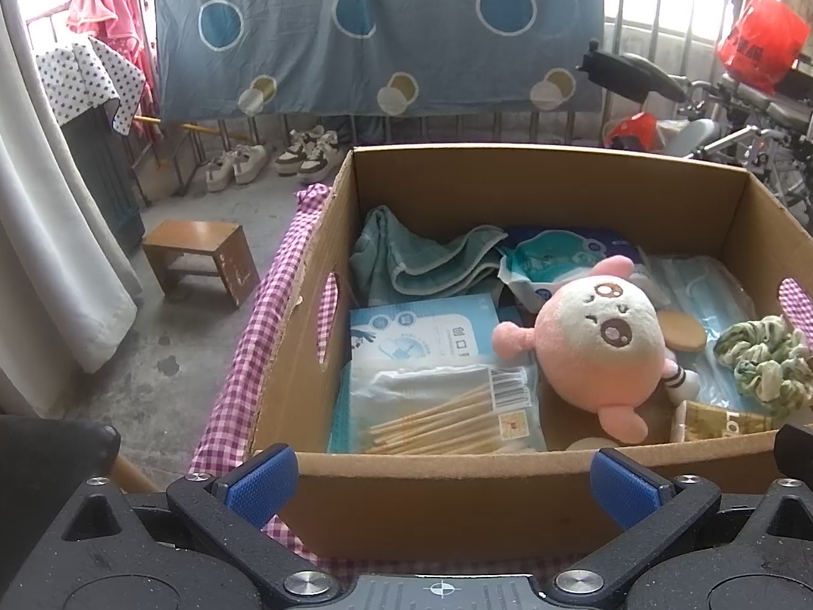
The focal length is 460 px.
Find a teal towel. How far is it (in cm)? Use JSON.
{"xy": [397, 266], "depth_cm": 33.1}
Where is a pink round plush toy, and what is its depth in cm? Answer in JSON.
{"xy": [597, 341], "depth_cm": 25.6}
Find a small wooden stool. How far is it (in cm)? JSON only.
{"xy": [220, 241], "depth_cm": 96.3}
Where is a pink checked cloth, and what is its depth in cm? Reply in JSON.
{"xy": [227, 435], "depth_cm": 27.8}
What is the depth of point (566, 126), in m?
1.613
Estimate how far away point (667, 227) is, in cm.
37.7
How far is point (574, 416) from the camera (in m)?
0.282
